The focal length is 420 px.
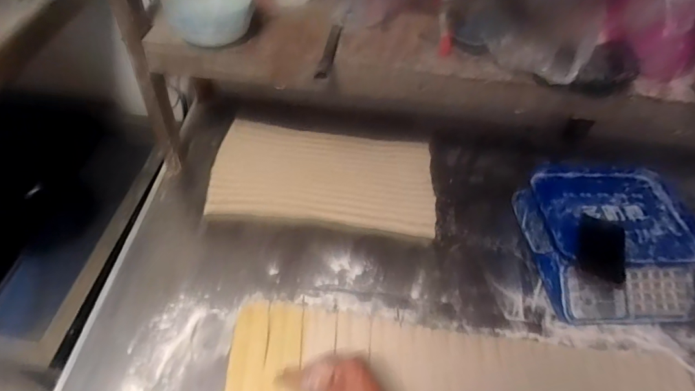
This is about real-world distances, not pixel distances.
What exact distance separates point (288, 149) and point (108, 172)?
0.552 meters

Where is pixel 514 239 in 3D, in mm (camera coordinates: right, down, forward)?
(360, 99, 949)

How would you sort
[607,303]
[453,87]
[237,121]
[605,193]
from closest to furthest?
1. [453,87]
2. [607,303]
3. [605,193]
4. [237,121]

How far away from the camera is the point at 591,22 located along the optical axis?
66.8cm

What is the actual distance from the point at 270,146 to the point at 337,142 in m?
0.169

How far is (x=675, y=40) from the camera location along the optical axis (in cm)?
72.8

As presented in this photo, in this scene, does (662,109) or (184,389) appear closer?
(184,389)

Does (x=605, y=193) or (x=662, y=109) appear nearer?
(x=662, y=109)

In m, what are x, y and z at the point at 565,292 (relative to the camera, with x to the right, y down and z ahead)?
(0.413, 0.186, 0.831)

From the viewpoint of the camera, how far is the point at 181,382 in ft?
2.238

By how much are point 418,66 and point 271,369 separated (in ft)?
1.902

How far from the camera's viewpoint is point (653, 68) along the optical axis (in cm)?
76.8

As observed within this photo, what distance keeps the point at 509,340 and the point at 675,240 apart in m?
0.403

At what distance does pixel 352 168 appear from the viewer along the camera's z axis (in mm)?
1017

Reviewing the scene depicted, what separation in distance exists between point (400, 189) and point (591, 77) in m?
0.407

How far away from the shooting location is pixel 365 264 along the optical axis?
0.870 m

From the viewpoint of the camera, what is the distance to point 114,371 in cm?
67.4

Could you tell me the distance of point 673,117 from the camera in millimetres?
774

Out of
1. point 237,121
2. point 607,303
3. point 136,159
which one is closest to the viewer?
point 607,303

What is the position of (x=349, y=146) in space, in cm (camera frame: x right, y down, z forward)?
(0.1, -12.1, 106.8)

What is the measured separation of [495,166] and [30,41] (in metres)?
1.057

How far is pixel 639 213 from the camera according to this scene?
90.6 cm

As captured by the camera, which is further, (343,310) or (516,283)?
(516,283)
